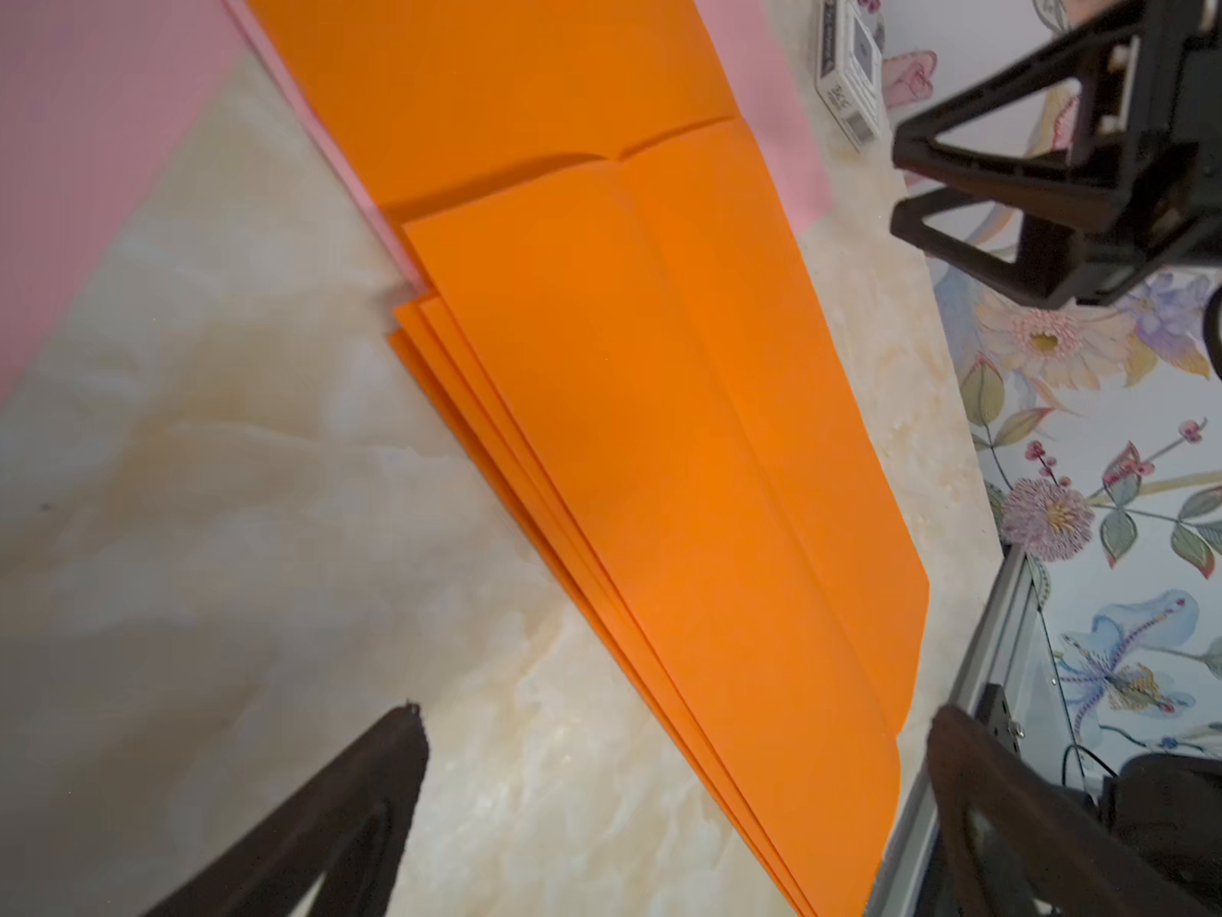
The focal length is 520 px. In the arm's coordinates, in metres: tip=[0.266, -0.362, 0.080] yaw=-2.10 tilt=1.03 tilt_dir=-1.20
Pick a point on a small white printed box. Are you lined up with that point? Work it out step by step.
Small white printed box: at (854, 77)
Going straight down, the gripper lands at: (503, 693)
Offset right in the image ≈ 0.217 m
Offset up in the image ≈ 0.356 m
Image right, in the arm's axes = (cos(yaw), sin(yaw)) = (cos(-2.10), sin(-2.10)) = (-0.505, -0.863)
Image up, in the arm's axes = (-sin(yaw), cos(yaw)) = (0.863, -0.505)
Move = offset right · image right + offset up · image up = 0.217 · (-0.505, -0.863) + 0.356 · (0.863, -0.505) = (0.198, -0.367) m
Goal = tip + move = (0.266, -0.362) + (0.198, -0.367) = (0.464, -0.729) m
Length of the move = √(0.198² + (-0.367)²) = 0.417 m
Lined up (within 0.02 m)? 0.417 ≥ 0.02, so no
